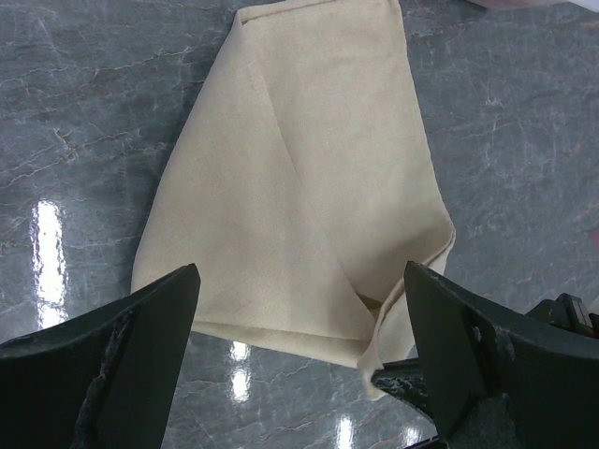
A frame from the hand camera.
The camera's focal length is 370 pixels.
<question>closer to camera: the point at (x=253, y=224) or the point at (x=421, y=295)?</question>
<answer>the point at (x=421, y=295)</answer>
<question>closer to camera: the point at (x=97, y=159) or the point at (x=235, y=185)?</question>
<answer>the point at (x=97, y=159)</answer>
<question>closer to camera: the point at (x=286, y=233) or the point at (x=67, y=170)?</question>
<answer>the point at (x=67, y=170)</answer>
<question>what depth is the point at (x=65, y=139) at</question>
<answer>9.3 inches</answer>
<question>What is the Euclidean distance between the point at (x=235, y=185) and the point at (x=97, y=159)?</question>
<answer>3.8 inches</answer>
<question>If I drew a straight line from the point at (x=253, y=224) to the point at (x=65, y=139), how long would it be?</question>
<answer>5.6 inches</answer>
